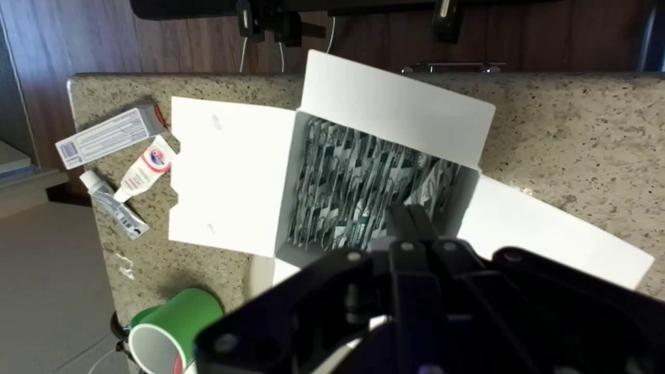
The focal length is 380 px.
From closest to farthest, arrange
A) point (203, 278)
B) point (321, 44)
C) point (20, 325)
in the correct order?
1. point (203, 278)
2. point (20, 325)
3. point (321, 44)

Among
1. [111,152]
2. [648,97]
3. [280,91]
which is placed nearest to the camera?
[648,97]

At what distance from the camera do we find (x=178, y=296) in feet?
1.532

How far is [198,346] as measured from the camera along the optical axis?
8.2cm

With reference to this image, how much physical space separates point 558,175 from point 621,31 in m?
0.942

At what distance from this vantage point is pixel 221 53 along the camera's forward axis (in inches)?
51.98

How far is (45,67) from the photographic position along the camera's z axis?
5.197ft

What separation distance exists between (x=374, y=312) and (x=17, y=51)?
209.4 cm

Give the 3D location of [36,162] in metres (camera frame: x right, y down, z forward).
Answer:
(-1.384, -0.114, 1.769)

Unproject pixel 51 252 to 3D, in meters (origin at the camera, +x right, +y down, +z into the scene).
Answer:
(-0.882, 0.201, 1.186)

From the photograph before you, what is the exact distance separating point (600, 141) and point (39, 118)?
205.7cm

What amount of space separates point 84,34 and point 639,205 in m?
1.790

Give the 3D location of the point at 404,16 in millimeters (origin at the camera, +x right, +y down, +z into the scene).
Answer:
(204, -504, 1127)

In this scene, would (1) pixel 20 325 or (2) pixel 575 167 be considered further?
(1) pixel 20 325

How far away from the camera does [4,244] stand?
123.9 centimetres

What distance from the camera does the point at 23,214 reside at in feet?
4.892

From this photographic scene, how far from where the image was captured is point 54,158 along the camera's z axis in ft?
5.624

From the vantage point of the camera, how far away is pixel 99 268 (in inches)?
42.32

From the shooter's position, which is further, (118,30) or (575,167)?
(118,30)

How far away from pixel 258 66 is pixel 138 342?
3.370 feet

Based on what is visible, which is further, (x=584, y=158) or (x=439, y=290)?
(x=584, y=158)

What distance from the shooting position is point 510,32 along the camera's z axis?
106.1 centimetres

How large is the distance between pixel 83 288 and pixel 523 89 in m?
1.094
